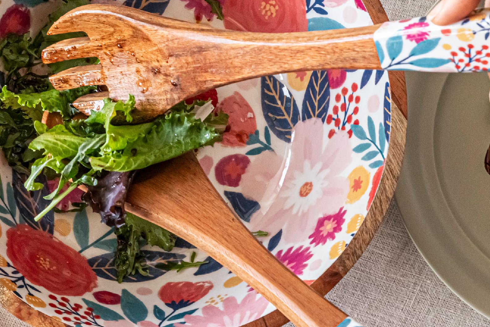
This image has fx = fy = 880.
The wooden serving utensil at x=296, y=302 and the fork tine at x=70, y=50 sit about 19.2 cm from each other.
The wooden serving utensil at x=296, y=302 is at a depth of 45.1 cm.
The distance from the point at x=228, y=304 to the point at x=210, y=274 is 3.2 cm.
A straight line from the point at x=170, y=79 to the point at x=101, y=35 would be 4.7 cm long.
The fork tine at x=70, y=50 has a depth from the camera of 49.8 cm.
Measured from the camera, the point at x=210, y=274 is 56.0 cm away.
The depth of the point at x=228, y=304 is 53.6 cm.
